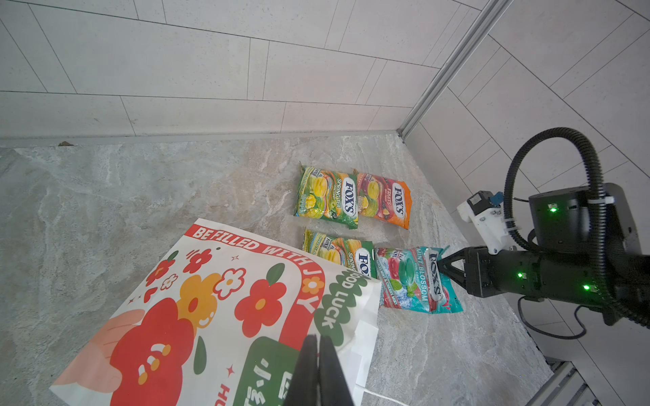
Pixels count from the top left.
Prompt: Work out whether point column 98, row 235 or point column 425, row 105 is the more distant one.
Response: point column 425, row 105

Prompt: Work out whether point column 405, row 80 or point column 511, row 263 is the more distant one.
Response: point column 405, row 80

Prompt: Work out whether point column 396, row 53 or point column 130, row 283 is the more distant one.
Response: point column 396, row 53

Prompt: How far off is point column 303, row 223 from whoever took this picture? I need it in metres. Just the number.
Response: 0.496

